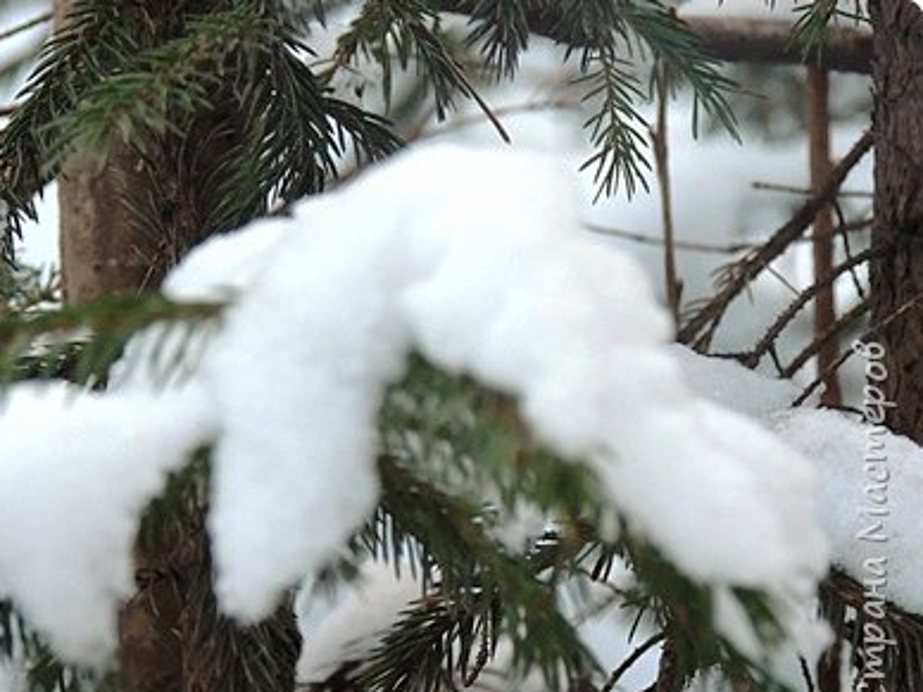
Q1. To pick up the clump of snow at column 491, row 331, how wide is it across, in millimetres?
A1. 219

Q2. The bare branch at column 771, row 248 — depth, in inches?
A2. 49.1

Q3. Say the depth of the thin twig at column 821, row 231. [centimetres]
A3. 154.4

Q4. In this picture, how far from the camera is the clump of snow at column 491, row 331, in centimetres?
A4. 71.5

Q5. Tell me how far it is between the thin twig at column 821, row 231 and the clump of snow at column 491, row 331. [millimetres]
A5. 876

